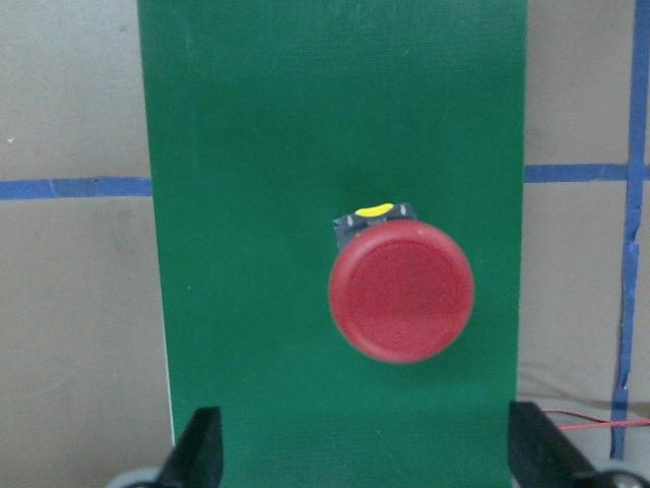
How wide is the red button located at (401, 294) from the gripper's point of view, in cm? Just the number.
4.8
